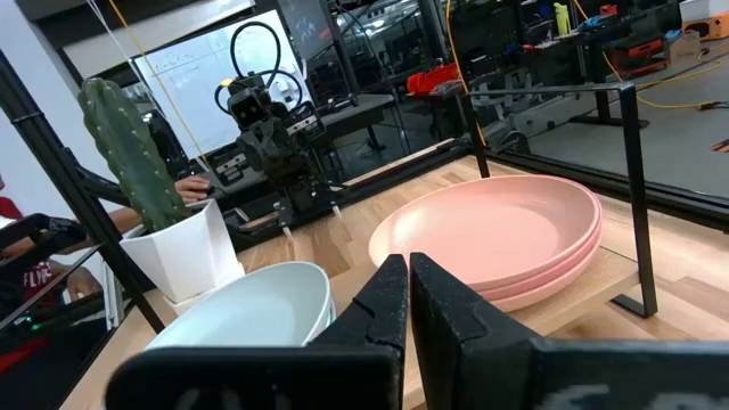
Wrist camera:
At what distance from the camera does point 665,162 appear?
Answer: ~240.1 centimetres.
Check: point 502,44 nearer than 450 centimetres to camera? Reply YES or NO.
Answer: YES.
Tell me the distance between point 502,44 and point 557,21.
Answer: ~72.1 centimetres.
